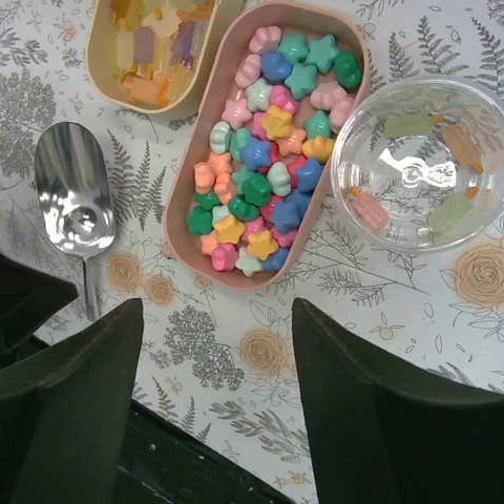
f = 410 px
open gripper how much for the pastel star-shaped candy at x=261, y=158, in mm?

Probably around 20 mm.

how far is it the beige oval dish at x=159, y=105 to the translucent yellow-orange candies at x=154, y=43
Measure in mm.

Somewhere around 53 mm.

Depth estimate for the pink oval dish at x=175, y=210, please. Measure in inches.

About 12.5 in from the camera.

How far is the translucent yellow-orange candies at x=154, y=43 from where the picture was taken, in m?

Approximately 0.330 m.

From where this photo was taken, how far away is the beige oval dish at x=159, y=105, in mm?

Roughly 324 mm from the viewpoint.

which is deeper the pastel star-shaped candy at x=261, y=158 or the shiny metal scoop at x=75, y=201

Farther: the shiny metal scoop

